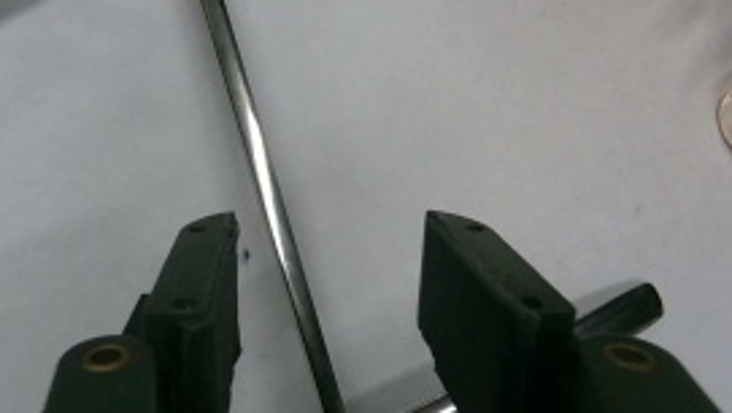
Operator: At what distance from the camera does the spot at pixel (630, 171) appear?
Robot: 16.1 centimetres
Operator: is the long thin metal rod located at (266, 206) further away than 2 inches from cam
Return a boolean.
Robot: true
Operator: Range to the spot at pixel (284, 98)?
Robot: 14.3 centimetres
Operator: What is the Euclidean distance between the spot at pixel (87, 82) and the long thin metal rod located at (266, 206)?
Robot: 5.2 centimetres
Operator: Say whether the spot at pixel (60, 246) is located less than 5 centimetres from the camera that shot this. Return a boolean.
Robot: false
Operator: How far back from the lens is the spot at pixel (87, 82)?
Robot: 13.2 centimetres
